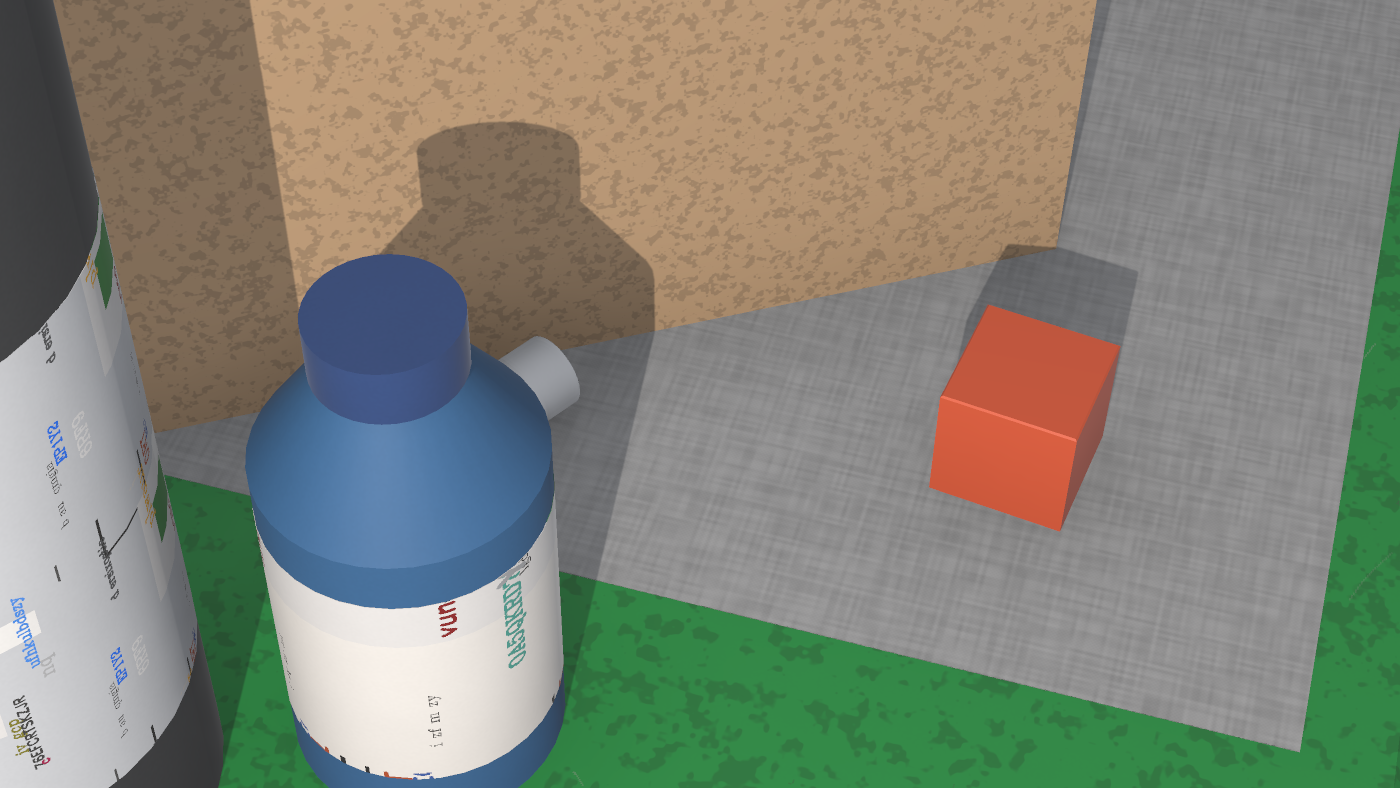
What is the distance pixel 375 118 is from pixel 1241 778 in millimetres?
231

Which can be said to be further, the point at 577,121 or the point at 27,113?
the point at 577,121

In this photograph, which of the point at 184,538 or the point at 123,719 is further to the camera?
the point at 184,538

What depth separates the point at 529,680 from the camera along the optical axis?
0.491 meters

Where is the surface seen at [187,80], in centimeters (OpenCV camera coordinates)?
(-10.5, -6.4, 50.6)

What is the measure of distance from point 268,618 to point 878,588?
0.443 ft

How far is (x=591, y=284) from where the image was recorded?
583 mm

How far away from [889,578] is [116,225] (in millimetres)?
186

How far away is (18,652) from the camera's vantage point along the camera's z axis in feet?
1.389

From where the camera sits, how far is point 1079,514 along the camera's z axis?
1.848 ft

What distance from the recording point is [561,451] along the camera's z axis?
57.4 centimetres

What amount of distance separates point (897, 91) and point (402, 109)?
116mm

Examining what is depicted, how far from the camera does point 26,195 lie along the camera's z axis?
37.0cm

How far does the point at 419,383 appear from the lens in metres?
0.432

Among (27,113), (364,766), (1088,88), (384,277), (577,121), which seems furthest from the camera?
(1088,88)

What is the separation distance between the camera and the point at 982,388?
0.546 metres

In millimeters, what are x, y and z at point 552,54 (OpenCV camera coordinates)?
(-32, -73, 528)
